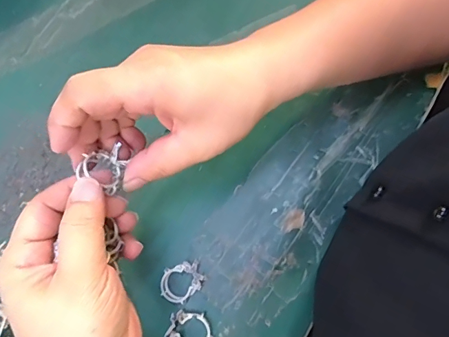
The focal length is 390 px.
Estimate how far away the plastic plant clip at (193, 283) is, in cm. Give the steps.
Endpoints: (160, 282), (203, 282)
Real size: about 3.2 cm
Apparent size = 203 - 160 = 43 px
Distance = focal length * real size / apparent size = 390 * 3.2 / 43 = 29.0 cm
